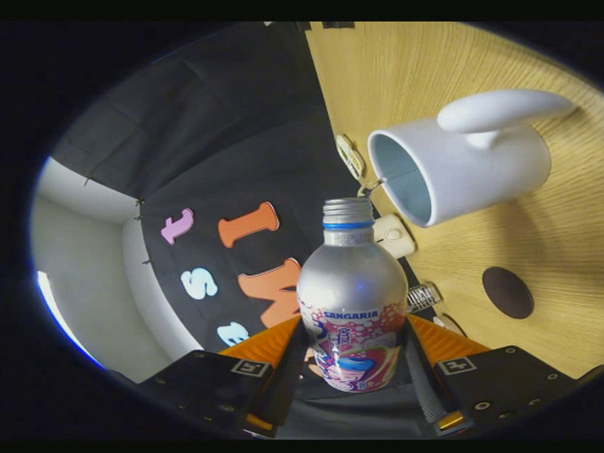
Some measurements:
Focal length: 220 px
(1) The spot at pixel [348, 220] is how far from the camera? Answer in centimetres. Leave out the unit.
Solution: 10.1
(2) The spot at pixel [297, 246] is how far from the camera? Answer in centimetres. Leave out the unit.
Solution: 90.3
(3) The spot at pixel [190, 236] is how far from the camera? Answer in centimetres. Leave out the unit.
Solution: 100.4
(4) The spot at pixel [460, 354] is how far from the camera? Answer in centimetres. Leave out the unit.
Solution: 5.9
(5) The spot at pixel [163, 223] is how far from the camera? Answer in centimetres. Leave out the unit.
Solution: 104.3
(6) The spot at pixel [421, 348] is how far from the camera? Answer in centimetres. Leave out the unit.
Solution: 7.4
